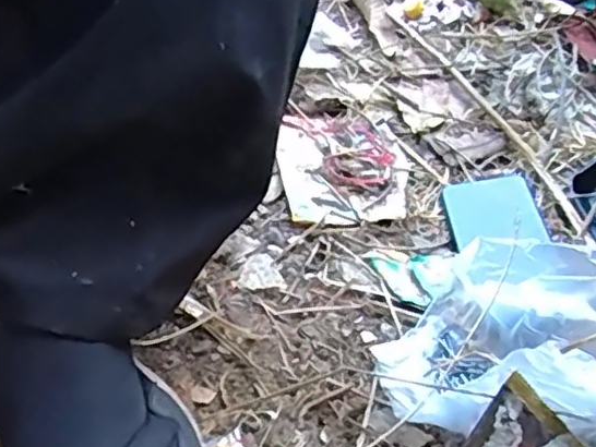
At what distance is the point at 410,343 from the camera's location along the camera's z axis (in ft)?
1.516

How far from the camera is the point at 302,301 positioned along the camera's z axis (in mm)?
503

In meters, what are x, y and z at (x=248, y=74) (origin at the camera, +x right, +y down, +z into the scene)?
(-0.025, -0.079, 0.373)

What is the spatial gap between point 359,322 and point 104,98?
0.229 meters

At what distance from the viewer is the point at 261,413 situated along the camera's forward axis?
436 mm

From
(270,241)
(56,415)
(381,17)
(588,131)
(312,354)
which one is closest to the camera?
(56,415)

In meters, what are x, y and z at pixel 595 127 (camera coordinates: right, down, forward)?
(0.293, -0.096, 0.652)

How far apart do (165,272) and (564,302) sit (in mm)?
239

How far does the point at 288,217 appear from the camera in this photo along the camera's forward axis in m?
0.569

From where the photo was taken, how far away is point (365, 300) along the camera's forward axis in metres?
0.502

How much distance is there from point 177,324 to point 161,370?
41 mm

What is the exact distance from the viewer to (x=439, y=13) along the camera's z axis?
2.670 feet

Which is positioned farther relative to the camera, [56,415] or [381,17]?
[381,17]

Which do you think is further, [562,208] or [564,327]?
[562,208]

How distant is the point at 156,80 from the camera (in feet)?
1.208

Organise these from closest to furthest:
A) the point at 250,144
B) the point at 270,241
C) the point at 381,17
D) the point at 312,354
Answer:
the point at 250,144
the point at 312,354
the point at 270,241
the point at 381,17

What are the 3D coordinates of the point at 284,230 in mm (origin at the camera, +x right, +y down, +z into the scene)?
(-10, 6, 558)

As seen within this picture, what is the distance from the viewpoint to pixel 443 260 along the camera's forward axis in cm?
53.0

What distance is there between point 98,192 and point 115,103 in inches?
1.85

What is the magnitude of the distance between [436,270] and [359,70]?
289 mm

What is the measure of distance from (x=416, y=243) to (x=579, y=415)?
0.214 m

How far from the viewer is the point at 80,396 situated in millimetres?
360

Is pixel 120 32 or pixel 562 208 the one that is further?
pixel 562 208
